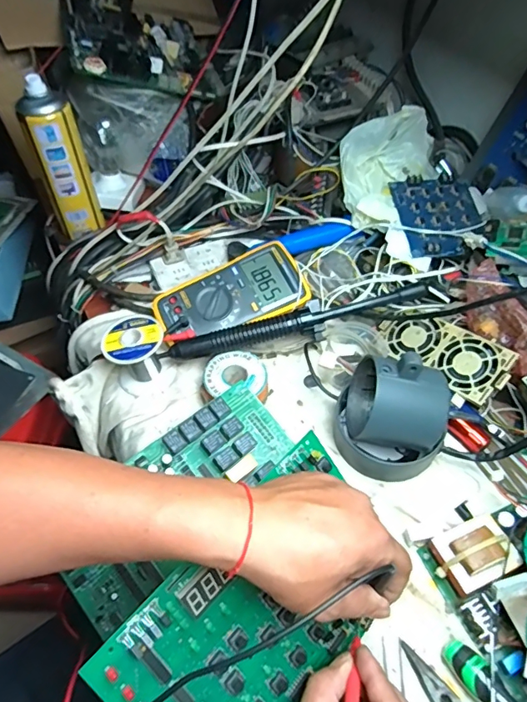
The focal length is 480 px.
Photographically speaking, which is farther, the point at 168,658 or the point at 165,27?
the point at 165,27

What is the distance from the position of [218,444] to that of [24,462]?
198mm

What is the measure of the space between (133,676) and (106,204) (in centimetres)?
64.6

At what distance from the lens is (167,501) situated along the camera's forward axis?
0.280m

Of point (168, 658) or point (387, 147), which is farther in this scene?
point (387, 147)

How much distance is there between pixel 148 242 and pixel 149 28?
38.6cm

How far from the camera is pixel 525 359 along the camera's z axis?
46.3 centimetres

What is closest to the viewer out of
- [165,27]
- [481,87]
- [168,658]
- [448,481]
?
[168,658]

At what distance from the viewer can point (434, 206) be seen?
61.0 cm

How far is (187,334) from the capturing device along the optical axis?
536 millimetres

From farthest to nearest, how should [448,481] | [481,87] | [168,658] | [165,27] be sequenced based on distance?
1. [165,27]
2. [481,87]
3. [448,481]
4. [168,658]

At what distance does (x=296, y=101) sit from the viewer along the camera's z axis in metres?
0.644

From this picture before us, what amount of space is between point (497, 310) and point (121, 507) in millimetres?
413

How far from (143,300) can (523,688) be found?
0.523 m

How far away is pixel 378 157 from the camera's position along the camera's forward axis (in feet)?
2.076

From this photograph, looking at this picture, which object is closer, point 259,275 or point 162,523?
point 162,523

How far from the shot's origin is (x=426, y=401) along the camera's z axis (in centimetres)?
42.9

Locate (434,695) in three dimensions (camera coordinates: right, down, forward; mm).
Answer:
(129, 260, 362)

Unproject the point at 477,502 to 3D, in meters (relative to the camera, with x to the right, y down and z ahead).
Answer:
(0.204, 0.144, 0.458)

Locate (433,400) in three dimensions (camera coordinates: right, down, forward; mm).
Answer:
(152, 44, 429)

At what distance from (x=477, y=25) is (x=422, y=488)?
1.997 ft

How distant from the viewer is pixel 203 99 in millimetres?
752

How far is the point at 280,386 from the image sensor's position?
1.780 ft
